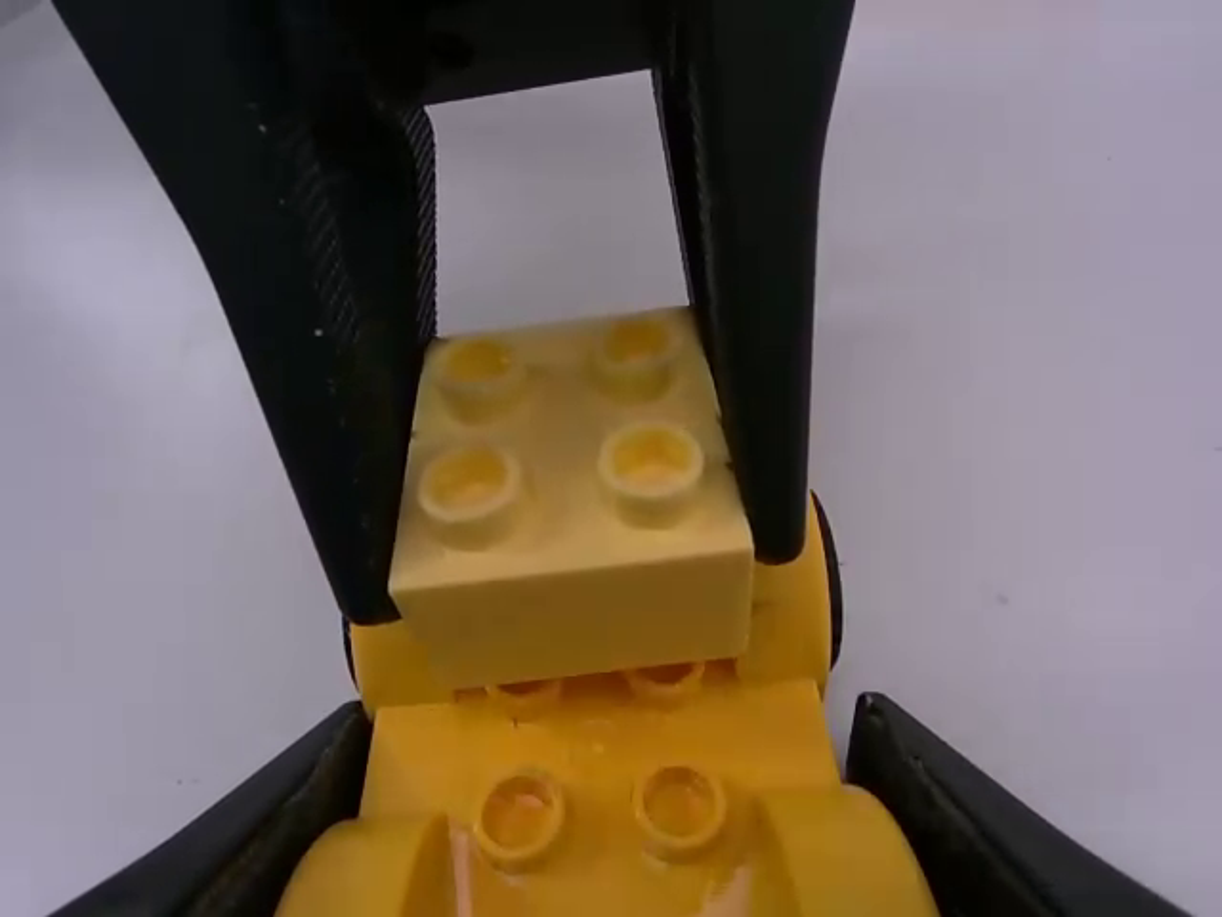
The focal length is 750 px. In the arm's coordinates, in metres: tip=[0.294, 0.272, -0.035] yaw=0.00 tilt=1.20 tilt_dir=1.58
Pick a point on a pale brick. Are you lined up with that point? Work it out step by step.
Pale brick: at (577, 488)
Where the gripper would land if lowered straight down: (619, 741)
Offset right in the image ≈ -0.003 m
Offset up in the image ≈ 0.011 m
Image right, in the arm's axes = (cos(yaw), sin(yaw)) = (cos(0.00), sin(0.00)) = (1.000, 0.000)
Image up, in the arm's axes = (-sin(yaw), cos(yaw)) = (0.000, 1.000)
Move = offset right × image right + offset up × image up = -0.003 × (1.000, 0.000) + 0.011 × (0.000, 1.000) = (-0.003, 0.011) m
New position = tip + move = (0.294, 0.272) + (-0.003, 0.011) = (0.291, 0.283) m
Length of the move = √((-0.003)² + 0.011²) = 0.011 m
Lined up (within 0.02 m)? 0.011 < 0.02, so yes
